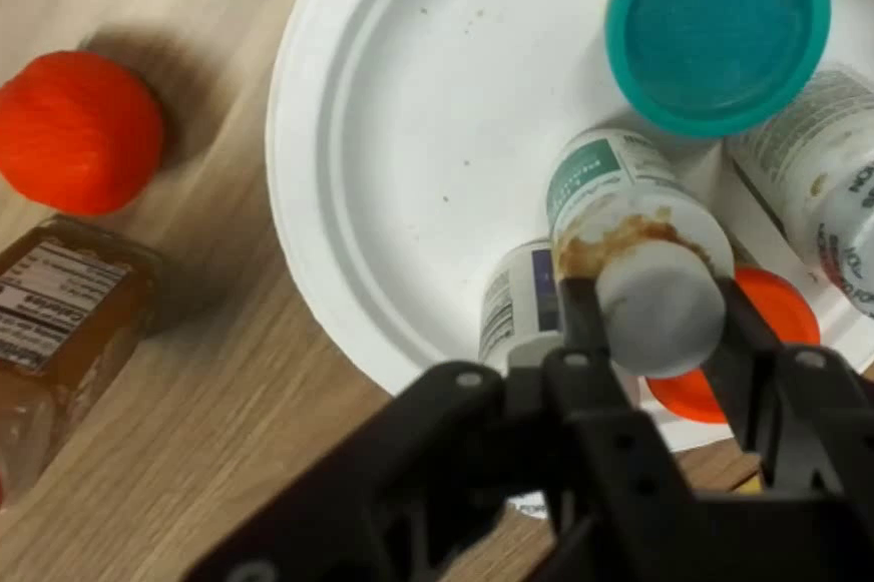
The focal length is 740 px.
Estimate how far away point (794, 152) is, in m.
0.186
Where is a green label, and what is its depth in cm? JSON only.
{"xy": [585, 166], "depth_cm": 19.8}
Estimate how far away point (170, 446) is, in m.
0.293
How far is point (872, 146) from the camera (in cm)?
16.8
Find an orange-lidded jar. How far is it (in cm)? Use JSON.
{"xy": [782, 305], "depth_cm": 20.3}
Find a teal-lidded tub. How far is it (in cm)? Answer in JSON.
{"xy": [717, 24], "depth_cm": 16.9}
